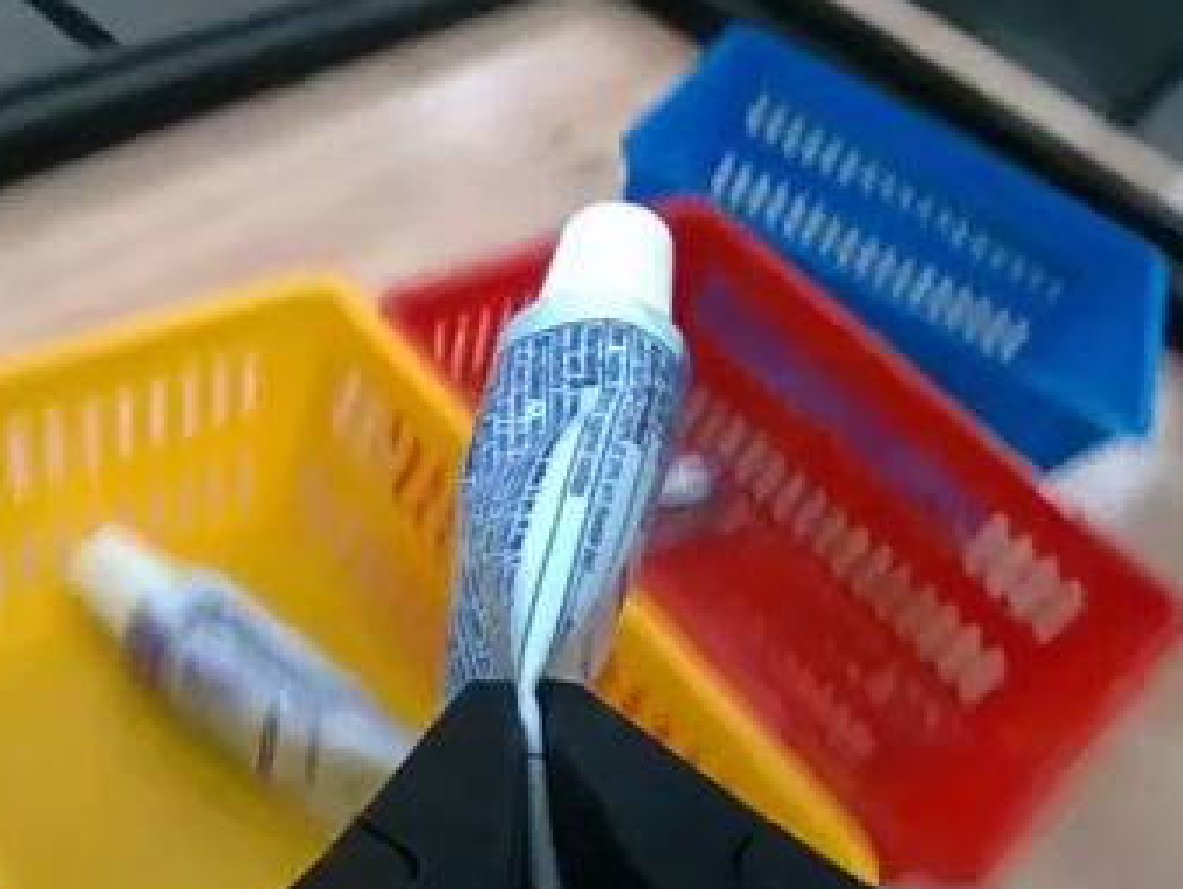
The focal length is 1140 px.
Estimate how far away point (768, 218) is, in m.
0.39
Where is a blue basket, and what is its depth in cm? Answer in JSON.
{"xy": [964, 257], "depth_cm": 36.9}
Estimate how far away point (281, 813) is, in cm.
21.2
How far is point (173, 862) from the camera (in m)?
0.20
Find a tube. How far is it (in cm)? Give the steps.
Pixel: (281, 708)
Opposite edges: (186, 720), (271, 618)
Size in pixels = sqrt((271 - 186)**2 + (720 - 618)**2) = 133 px
Real size ~ 2.4 cm
Distance = focal length * real size / size in pixels = 1140 * 2.4 / 133 = 20.6 cm
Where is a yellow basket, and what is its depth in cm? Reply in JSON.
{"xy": [250, 428], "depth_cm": 23.4}
